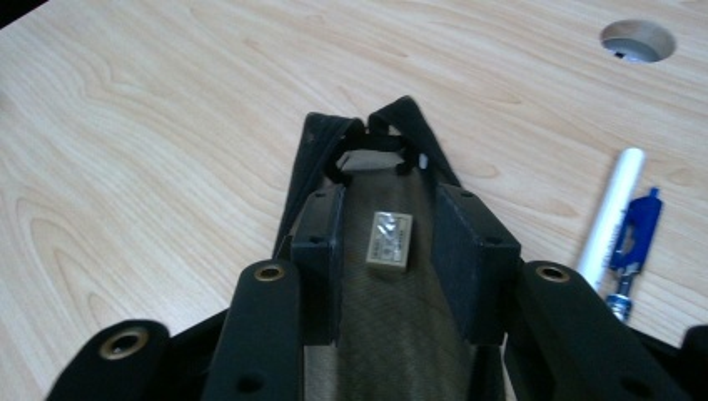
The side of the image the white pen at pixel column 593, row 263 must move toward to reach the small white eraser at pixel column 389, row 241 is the left.
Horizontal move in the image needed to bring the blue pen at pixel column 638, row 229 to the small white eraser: left.
